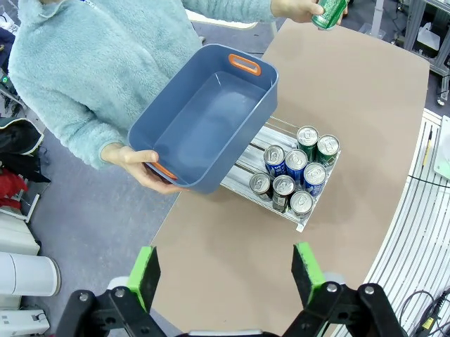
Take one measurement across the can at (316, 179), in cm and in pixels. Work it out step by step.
Physical size ≈ 4.7 cm
Edge pixels: (304, 179), (325, 179)
Apparent size = 325 - 304 = 21 px
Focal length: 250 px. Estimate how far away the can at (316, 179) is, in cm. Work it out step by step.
Depth = focal length * physical size / apparent size = 250 * 4.7 / 21 = 56.0 cm
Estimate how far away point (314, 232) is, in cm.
63.2
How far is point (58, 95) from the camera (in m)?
0.489
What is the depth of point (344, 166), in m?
0.660
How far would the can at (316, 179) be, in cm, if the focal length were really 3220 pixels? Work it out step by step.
Depth = focal length * physical size / apparent size = 3220 * 4.7 / 21 = 720.7 cm
